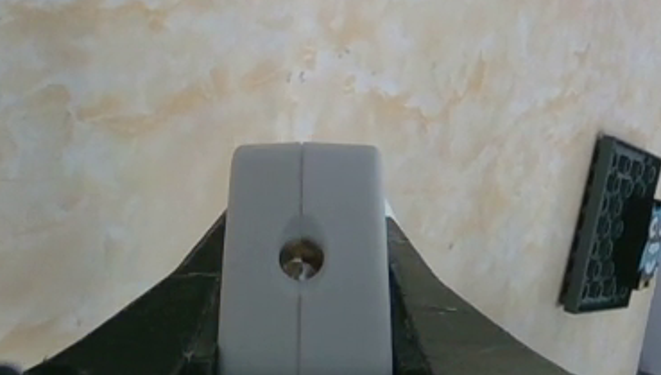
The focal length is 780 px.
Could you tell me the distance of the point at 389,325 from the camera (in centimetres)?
9.7

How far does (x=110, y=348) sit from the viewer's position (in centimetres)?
8.4

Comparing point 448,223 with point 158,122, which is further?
point 448,223

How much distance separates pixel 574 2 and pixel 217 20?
29.6 cm

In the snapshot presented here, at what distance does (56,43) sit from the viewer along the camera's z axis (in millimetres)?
210

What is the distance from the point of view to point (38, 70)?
207mm

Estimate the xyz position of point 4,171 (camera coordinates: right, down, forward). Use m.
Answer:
(-0.088, -0.004, 0.207)

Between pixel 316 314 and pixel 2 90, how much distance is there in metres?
0.145

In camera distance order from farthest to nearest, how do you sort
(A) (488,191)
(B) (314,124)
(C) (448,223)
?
(A) (488,191) → (C) (448,223) → (B) (314,124)

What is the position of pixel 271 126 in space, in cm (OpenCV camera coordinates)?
(-2.2, -2.3, 28.6)

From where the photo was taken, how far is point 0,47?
19.8cm

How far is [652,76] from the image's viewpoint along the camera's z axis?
62.9cm

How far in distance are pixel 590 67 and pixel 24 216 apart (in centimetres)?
40.9

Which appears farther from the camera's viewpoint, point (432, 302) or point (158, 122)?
point (158, 122)

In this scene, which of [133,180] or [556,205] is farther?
[556,205]

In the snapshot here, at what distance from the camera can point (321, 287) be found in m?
0.092

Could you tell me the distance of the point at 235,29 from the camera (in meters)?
0.261

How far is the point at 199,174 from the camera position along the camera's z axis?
0.264m

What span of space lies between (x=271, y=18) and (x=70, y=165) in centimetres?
9.1

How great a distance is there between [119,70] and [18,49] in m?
0.033

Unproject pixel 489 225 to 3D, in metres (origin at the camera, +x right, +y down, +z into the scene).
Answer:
(0.091, 0.021, 0.450)

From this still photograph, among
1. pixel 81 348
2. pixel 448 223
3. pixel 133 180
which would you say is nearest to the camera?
pixel 81 348

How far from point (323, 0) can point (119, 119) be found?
10.0cm
